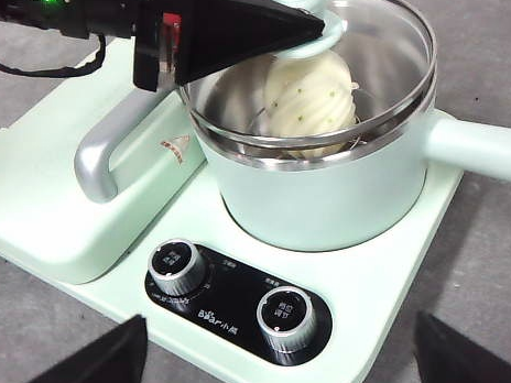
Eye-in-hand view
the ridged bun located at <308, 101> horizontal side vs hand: Right
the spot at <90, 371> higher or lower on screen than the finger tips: Lower
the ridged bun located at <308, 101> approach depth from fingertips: 21.5 cm
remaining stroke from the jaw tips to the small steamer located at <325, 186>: 16.4 cm
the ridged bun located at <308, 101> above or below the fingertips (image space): Above
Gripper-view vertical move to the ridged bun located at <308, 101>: Up
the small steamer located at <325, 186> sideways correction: Right: 2.6 cm
